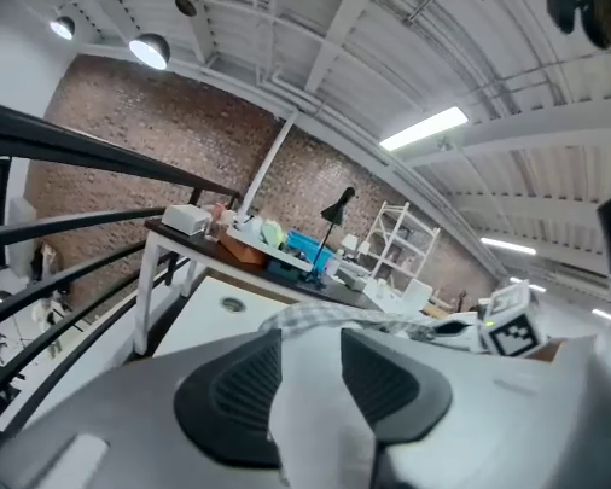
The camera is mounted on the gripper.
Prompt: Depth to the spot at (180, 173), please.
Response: It's about 78.9 cm away.

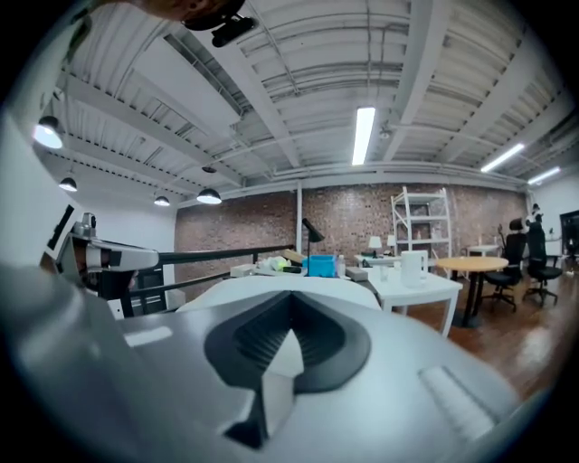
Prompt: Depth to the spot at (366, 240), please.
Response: It's about 272.1 cm away.

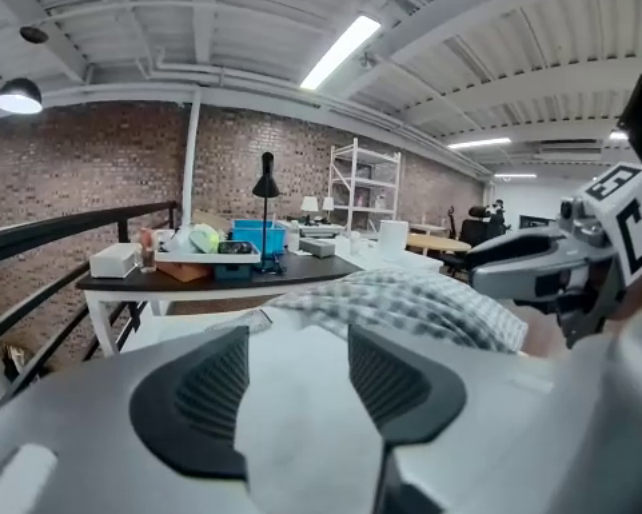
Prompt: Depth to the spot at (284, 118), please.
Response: It's about 257.8 cm away.

